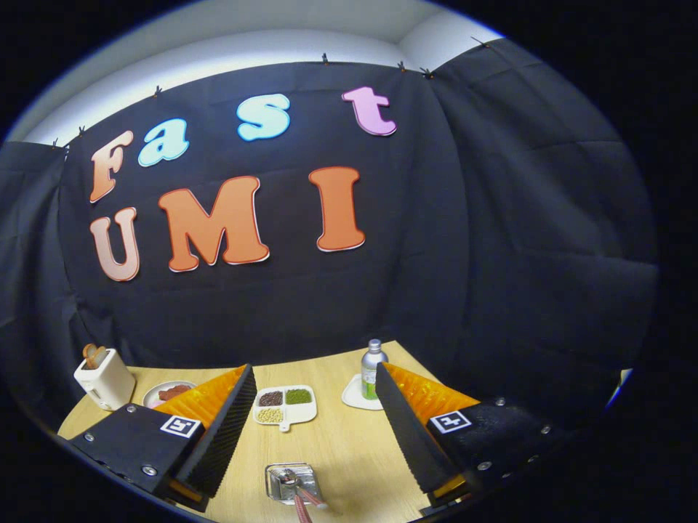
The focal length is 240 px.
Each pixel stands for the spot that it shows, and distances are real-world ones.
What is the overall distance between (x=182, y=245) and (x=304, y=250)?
39.2 centimetres

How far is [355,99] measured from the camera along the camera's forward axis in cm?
68.8

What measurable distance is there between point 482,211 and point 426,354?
2.216 ft

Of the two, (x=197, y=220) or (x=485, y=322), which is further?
(x=485, y=322)

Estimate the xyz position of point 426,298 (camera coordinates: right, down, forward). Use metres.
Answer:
(0.293, 0.153, 0.852)

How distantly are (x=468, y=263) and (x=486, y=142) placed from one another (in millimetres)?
527

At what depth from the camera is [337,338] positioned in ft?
2.626

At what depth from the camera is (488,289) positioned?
2.484 feet

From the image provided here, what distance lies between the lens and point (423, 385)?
0.349ft

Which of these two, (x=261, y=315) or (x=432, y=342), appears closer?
(x=261, y=315)

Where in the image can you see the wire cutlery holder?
(292, 484)

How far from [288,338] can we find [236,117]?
2.929 ft

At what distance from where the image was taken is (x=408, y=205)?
0.800 metres

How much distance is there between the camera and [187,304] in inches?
25.29

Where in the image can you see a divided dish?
[285, 405]

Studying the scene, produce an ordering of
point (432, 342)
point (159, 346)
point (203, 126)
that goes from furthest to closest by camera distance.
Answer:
1. point (432, 342)
2. point (159, 346)
3. point (203, 126)

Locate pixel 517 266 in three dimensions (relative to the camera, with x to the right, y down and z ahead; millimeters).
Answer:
(569, 13, 651)

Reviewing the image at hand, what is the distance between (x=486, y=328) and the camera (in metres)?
0.763

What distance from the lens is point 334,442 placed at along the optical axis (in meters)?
0.340
